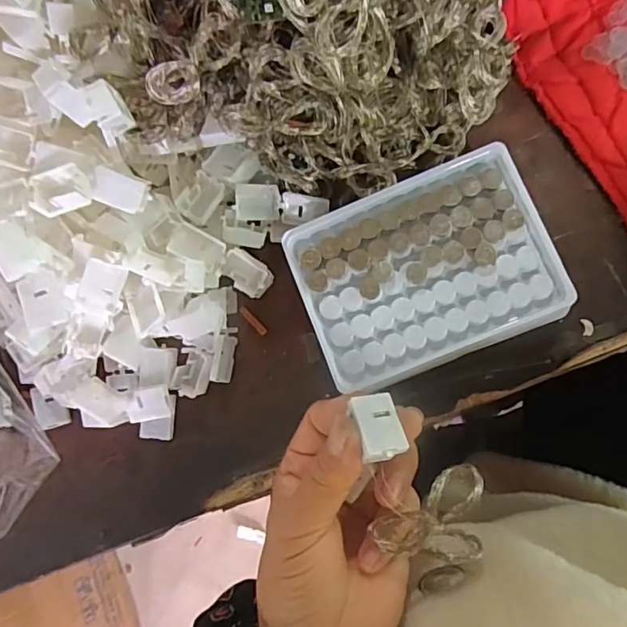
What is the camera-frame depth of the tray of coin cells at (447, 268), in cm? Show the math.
Edge pixels: (311, 322), (544, 223)
Real span parallel to the image plane ~ 13.9 cm
Apparent span = sqrt((544 - 311)**2 + (322 - 223)**2) = 253 px
Focal length ~ 530 px
Distance = focal length * real span / apparent span = 530 * 13.9 / 253 = 29.1 cm
